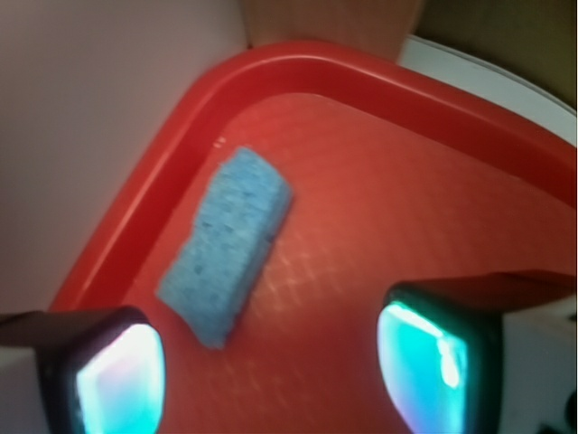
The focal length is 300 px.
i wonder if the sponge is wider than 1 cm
Yes
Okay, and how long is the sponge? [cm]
About 6.3 cm
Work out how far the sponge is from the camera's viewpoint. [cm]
About 10.2 cm
